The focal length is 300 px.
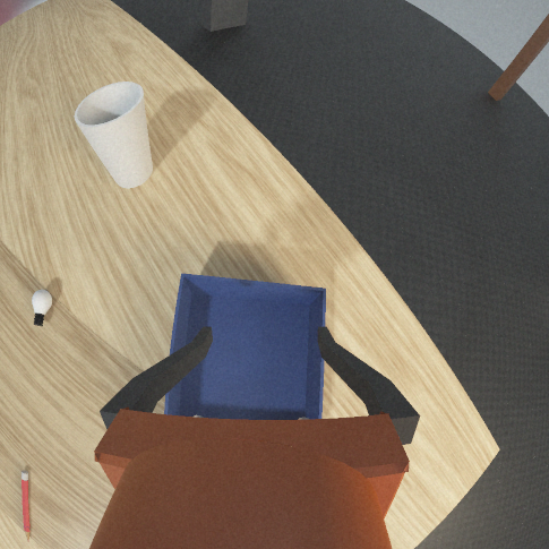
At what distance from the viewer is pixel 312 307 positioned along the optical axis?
0.907 feet

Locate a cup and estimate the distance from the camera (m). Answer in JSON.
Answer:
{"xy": [120, 134], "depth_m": 0.234}

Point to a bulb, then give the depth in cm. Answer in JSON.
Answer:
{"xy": [41, 306], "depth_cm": 24.0}

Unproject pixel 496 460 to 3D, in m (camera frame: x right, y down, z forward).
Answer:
(0.915, 0.761, 0.816)

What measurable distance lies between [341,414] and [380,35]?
9.342ft

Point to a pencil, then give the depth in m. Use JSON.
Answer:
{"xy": [26, 500], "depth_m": 0.172}

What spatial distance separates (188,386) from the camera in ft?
0.82

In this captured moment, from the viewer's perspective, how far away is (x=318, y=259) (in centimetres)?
31.5

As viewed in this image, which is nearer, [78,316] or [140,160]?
[78,316]

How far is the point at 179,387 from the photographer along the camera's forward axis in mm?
242

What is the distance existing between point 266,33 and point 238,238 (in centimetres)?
207.8

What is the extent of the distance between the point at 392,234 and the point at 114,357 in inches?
42.29

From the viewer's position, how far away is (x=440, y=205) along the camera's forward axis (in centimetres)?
120.4

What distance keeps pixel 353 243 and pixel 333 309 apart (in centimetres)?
8.2

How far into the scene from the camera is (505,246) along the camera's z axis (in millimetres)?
1195

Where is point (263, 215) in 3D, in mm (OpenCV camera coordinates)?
(-13, -65, 326)

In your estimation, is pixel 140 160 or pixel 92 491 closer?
pixel 92 491

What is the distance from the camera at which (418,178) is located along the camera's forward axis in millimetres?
1242

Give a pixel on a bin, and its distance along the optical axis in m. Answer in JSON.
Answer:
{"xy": [249, 350], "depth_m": 0.270}

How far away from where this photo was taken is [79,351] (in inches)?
9.80

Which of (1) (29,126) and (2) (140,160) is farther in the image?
(1) (29,126)
